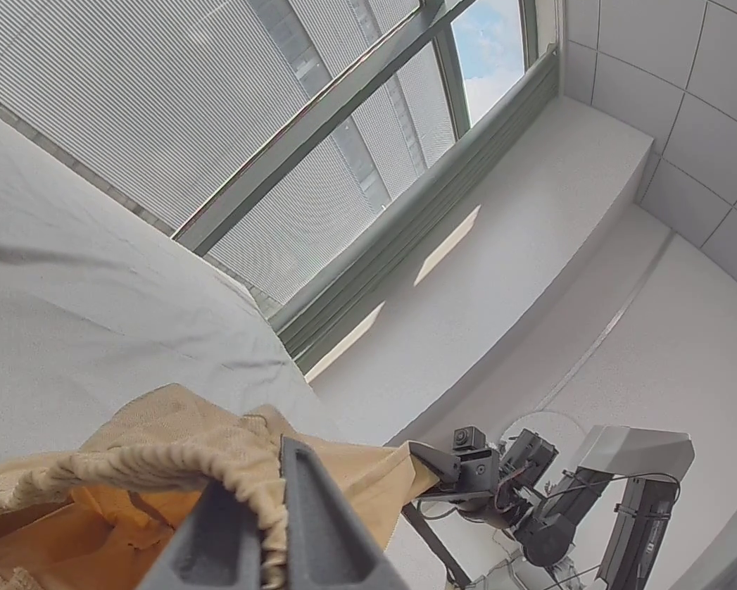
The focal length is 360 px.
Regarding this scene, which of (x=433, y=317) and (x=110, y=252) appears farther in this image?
(x=433, y=317)

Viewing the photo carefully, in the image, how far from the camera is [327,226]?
6.244ft

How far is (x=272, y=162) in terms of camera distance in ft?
4.664

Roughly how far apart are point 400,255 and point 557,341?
4.559 ft

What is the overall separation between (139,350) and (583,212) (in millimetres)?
2465

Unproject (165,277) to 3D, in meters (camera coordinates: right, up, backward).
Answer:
(-0.568, 0.043, -0.926)

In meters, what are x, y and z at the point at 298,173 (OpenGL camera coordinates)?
(-0.296, 0.538, -1.547)

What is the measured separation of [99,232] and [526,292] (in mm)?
2123

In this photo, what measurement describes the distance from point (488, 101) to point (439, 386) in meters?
1.805

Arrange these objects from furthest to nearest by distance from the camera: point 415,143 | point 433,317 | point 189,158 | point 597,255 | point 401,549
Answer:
point 597,255 → point 433,317 → point 415,143 → point 189,158 → point 401,549

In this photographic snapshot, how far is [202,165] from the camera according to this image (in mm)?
1300

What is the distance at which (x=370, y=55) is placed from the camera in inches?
58.05

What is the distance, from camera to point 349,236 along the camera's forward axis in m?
2.081

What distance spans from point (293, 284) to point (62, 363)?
1647 millimetres

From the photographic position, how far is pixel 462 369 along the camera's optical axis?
6.903 ft

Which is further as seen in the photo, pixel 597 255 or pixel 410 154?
pixel 597 255

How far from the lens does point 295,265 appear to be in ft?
6.319

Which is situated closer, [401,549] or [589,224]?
[401,549]

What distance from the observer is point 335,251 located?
2.076 m

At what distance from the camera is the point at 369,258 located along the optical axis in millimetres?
2116

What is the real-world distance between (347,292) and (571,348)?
173.4 centimetres

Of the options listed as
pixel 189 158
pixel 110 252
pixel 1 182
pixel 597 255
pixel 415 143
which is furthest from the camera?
pixel 597 255

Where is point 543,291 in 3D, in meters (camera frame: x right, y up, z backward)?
(1.017, 0.003, -2.123)
